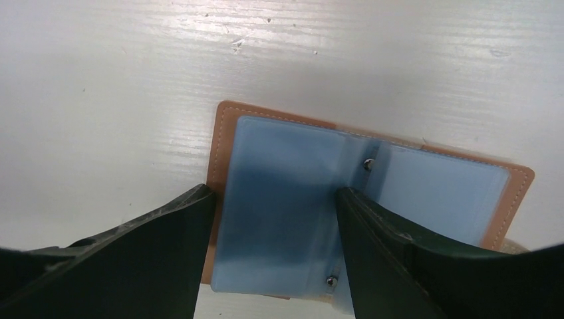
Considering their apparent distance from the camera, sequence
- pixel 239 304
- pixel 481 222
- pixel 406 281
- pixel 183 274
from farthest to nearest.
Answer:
1. pixel 239 304
2. pixel 481 222
3. pixel 183 274
4. pixel 406 281

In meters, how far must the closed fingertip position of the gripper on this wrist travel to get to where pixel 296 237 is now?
0.027

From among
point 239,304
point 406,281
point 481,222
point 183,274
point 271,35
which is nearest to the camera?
point 406,281

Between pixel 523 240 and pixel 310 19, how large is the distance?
166 mm

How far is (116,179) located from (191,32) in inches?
3.39

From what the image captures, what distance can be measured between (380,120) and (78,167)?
0.524 feet

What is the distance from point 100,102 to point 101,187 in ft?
0.151

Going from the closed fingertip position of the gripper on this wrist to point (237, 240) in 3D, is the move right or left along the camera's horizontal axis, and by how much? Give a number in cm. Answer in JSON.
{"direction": "left", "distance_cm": 2.0}

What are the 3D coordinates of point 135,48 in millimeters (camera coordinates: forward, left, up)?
(135, 68, 52)

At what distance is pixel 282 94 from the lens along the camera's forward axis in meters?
0.139

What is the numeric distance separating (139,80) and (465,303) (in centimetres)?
14.9

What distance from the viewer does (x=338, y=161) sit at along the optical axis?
5.58 inches

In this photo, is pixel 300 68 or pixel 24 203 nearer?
pixel 300 68

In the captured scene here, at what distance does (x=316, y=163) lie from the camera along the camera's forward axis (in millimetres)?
142

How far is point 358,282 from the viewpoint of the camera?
0.110 meters

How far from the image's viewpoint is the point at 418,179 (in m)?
0.145

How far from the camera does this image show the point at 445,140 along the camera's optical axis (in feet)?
0.470

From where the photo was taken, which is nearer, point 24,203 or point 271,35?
point 271,35

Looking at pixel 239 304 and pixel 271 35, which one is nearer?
pixel 271 35

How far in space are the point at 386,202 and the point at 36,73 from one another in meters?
0.186

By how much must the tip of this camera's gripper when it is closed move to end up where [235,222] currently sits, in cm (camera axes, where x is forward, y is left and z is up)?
(0.1, 2.1, -1.6)

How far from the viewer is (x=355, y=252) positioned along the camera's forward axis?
11.4cm

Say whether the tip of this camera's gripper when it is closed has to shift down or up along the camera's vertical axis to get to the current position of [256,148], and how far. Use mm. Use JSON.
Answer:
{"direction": "up", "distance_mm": 23}

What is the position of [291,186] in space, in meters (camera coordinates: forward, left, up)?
(0.145, -0.006, -0.014)

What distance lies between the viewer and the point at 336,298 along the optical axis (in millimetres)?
168

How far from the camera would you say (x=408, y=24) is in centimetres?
12.9

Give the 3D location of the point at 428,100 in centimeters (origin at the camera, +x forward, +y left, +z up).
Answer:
(13.8, -7.2, 2.8)
